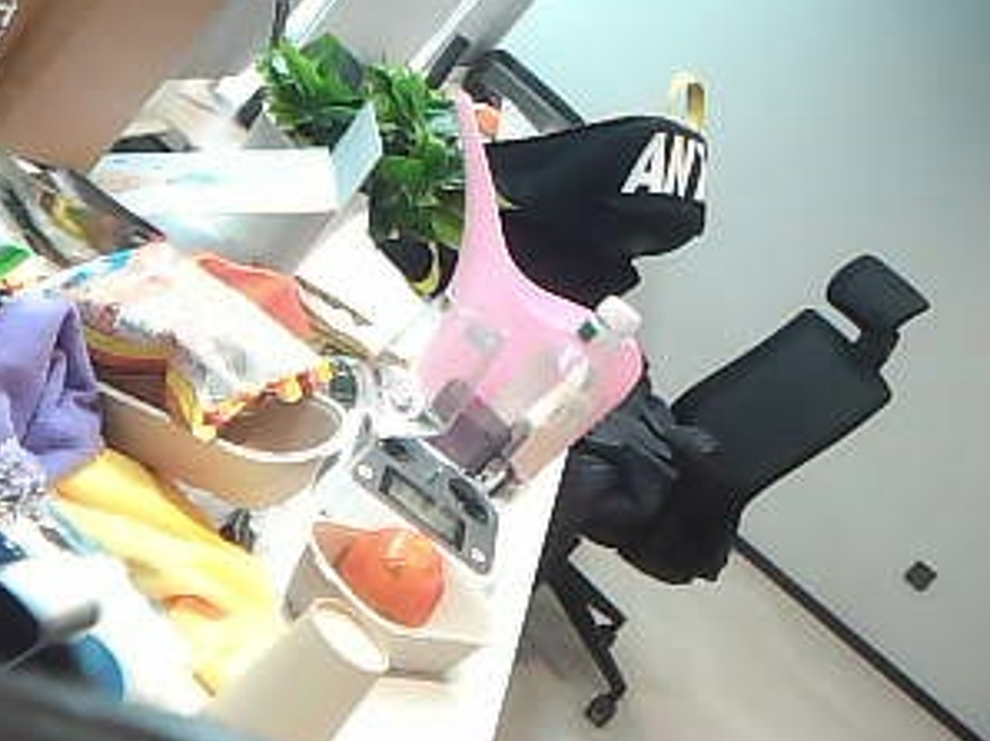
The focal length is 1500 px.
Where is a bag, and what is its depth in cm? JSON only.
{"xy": [632, 480], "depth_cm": 324.3}
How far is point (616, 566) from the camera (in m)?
4.195
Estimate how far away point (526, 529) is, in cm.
148.2
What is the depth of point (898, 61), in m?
5.024
